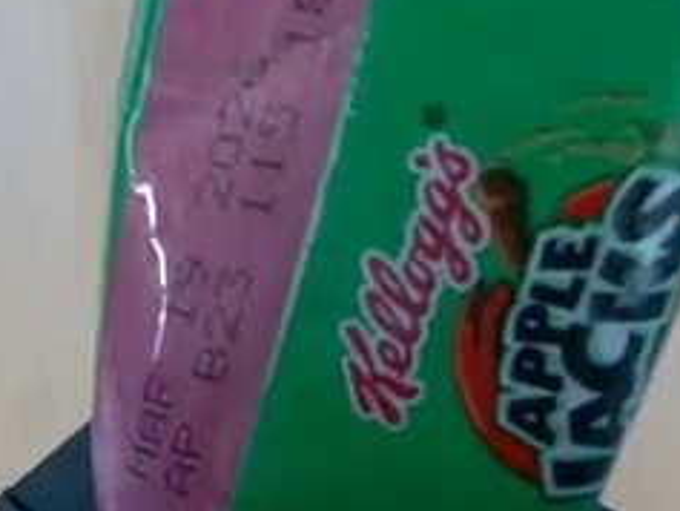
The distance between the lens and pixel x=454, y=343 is 59 mm.
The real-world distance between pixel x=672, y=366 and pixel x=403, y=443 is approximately 196 mm.
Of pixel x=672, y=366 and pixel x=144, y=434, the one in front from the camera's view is pixel x=144, y=434.
